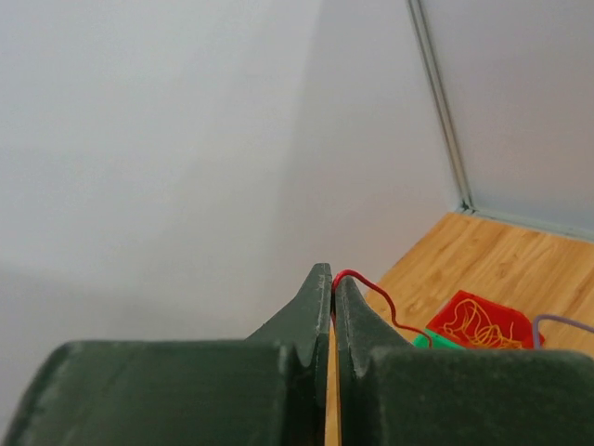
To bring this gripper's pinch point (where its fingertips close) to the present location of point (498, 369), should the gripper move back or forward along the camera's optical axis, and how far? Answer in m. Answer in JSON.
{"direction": "back", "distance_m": 0.116}

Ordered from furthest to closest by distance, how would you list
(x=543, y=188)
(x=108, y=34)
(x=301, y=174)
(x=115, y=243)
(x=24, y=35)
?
(x=543, y=188) > (x=301, y=174) > (x=115, y=243) > (x=108, y=34) > (x=24, y=35)

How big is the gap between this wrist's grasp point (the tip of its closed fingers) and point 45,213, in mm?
647

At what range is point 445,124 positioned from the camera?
1.080 m

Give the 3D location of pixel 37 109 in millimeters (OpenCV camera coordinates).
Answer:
(-379, -167, 624)

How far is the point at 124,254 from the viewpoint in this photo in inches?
28.69

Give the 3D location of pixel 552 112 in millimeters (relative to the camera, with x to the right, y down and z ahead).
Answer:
(569, -246, 837)

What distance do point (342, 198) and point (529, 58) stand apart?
1.664 feet

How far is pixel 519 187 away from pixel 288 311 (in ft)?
3.640

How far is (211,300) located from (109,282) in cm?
19.4

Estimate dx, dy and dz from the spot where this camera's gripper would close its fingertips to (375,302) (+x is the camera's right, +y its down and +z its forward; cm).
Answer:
(19.0, 18.5, 87.2)

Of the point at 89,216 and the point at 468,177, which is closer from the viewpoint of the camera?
the point at 89,216

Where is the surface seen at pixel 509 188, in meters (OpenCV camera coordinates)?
(0.585, -0.096, 1.051)

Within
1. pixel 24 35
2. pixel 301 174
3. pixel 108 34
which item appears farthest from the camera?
pixel 301 174

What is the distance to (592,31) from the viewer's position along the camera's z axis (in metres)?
0.691

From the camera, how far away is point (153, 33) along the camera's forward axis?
0.681m

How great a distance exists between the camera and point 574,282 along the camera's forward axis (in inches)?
31.33

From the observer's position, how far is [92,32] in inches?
25.13

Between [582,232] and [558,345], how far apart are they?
0.376 metres

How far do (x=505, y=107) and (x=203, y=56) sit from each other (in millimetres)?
692

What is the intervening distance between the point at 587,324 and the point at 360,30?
77.2 centimetres

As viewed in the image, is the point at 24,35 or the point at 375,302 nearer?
the point at 24,35

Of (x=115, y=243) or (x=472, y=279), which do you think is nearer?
(x=115, y=243)

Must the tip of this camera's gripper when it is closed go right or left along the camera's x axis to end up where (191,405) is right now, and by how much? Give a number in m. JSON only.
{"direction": "left", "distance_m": 0.022}

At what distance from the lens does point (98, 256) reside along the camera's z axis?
2.320 feet

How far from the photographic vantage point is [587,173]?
33.62 inches

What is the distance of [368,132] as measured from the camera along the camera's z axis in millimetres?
961
